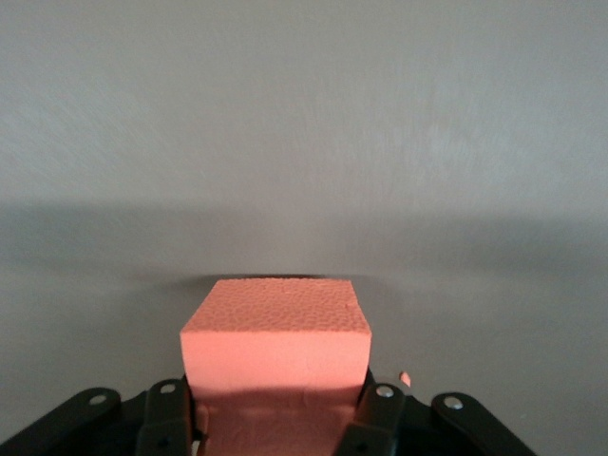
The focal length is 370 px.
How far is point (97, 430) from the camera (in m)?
0.102
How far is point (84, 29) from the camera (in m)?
0.164
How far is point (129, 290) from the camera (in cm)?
18.2
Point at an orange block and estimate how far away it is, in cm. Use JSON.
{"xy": [275, 349], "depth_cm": 12.3}
